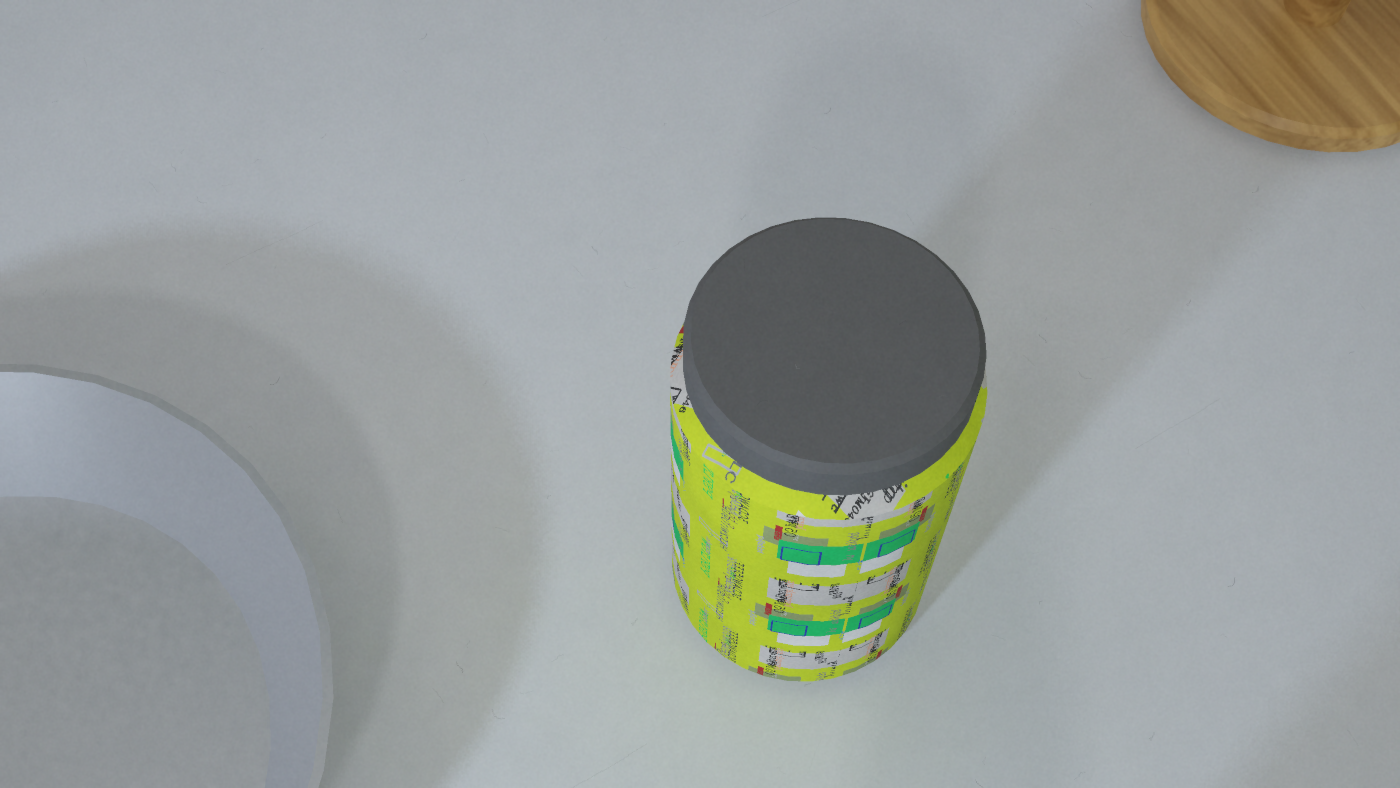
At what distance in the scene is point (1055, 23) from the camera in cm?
63.1

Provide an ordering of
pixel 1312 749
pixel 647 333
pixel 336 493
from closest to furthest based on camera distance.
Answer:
pixel 1312 749, pixel 336 493, pixel 647 333

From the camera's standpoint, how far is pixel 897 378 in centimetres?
37.8

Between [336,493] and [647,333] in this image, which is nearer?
[336,493]

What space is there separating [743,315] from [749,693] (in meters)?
0.152

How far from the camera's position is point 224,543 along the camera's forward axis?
492 mm

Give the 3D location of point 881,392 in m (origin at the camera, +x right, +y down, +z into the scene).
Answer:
(0.044, 0.000, 0.376)

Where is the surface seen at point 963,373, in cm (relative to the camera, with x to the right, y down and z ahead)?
(6.5, -0.5, 37.9)

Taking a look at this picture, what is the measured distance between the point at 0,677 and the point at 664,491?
21.8 cm

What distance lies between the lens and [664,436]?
0.532m

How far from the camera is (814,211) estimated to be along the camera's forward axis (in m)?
0.582

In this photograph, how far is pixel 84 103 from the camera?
60.4cm

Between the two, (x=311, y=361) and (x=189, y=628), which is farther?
(x=311, y=361)

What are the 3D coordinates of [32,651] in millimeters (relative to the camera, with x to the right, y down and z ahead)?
(-211, 81, 486)

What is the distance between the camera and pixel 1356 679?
0.491m

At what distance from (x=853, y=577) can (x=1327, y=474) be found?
20.9 centimetres

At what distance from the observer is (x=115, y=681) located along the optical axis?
0.482m

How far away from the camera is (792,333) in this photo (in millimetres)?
384

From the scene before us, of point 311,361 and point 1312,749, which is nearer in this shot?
point 1312,749

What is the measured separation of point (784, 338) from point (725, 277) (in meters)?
0.023

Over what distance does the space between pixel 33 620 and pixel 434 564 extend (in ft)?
0.418

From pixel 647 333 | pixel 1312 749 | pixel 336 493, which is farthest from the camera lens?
pixel 647 333

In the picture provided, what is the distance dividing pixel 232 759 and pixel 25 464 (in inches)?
4.91
